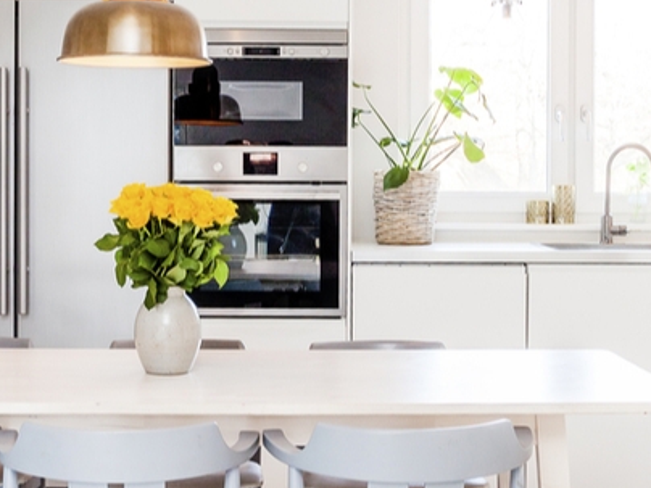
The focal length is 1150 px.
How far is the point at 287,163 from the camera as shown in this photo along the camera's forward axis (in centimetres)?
411

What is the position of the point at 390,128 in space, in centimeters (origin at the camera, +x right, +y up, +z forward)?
(27, 48, 479)

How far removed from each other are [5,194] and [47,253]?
0.25 metres

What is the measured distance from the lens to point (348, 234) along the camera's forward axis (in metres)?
4.09

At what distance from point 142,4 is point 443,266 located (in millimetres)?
2019

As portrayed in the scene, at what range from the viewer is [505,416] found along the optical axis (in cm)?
241

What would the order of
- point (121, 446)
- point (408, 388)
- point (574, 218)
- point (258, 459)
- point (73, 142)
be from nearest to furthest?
point (121, 446) → point (408, 388) → point (258, 459) → point (73, 142) → point (574, 218)

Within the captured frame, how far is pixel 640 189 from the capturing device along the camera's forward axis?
4.85 meters

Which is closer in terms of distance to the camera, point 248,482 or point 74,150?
point 248,482

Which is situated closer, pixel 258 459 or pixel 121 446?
pixel 121 446

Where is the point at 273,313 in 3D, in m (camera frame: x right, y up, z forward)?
(-0.19, -0.25, 4.10)

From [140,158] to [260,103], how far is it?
468 mm

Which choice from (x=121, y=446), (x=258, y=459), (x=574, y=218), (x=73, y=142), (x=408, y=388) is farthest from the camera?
(x=574, y=218)

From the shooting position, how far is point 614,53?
4848 millimetres

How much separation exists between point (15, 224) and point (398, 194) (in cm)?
142

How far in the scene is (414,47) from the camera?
480 centimetres

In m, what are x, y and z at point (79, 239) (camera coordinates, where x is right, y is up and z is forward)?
(-0.87, 0.02, 4.05)

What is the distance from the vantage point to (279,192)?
4099 millimetres

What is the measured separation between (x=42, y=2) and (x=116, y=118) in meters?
0.48

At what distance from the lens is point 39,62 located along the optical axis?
4.03 metres

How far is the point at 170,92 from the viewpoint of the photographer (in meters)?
4.07

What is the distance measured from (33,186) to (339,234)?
1092 mm
